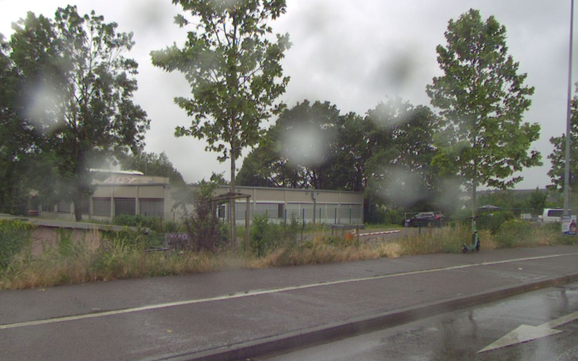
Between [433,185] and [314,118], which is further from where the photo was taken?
[314,118]

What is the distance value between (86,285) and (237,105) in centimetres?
524

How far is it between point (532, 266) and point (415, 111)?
53.6 metres

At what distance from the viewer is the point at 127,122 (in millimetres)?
37592

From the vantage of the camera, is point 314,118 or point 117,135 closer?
point 117,135

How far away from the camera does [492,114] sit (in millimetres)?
22258

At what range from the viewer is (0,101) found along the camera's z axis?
2794 centimetres

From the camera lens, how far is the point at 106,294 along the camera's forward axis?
24.2 feet

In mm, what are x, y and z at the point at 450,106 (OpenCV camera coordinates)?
(6311, -2823, 22254)

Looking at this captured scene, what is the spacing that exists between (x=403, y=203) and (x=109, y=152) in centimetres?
3732

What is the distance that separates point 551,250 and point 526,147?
359 centimetres

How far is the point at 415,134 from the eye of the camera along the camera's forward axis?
211ft

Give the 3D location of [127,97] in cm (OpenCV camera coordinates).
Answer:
(-1158, -578, 3709)

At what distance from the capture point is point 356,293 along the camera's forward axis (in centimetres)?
873

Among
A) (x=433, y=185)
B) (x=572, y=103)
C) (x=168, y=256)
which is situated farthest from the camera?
(x=433, y=185)

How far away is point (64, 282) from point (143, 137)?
3071cm

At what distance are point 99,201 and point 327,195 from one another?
26.0 meters

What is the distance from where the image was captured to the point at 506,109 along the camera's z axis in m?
21.5

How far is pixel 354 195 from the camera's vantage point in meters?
66.7

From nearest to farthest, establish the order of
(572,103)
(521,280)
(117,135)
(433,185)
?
(521,280), (572,103), (117,135), (433,185)

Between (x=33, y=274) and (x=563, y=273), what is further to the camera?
(x=563, y=273)

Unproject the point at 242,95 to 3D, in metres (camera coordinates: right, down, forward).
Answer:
(-1.18, -2.03, 13.18)

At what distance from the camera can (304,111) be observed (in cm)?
7512
